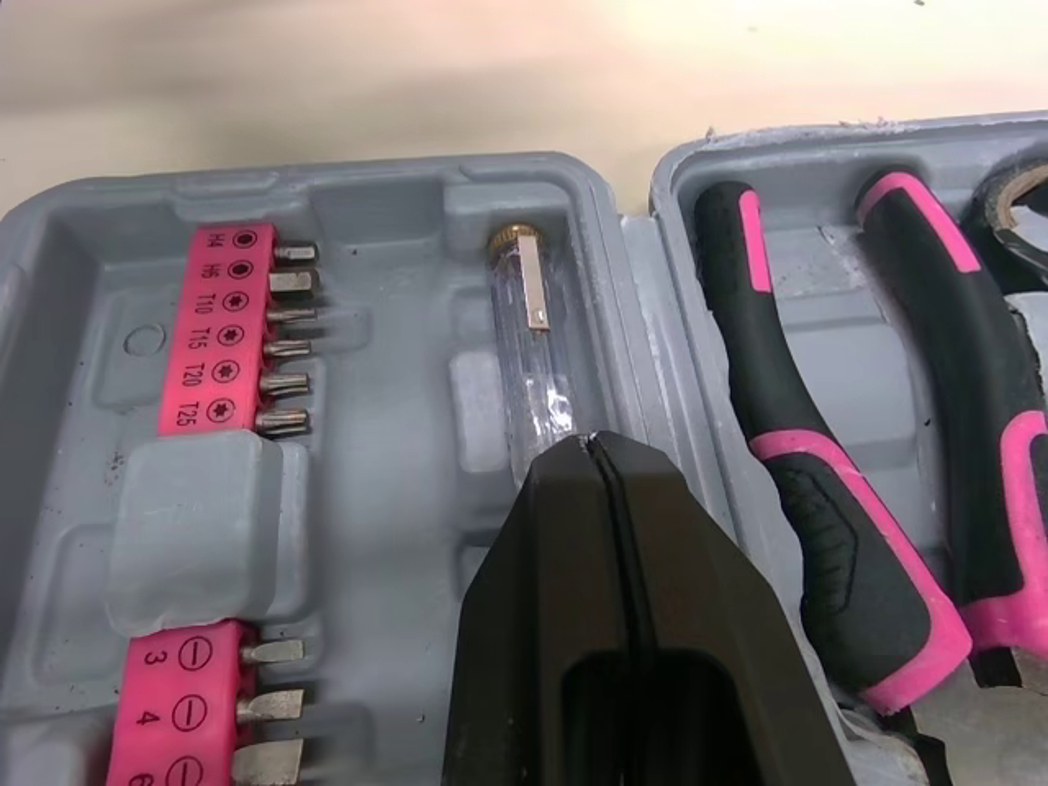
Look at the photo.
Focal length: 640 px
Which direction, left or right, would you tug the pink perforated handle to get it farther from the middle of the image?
left
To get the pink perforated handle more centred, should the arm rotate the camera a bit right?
no
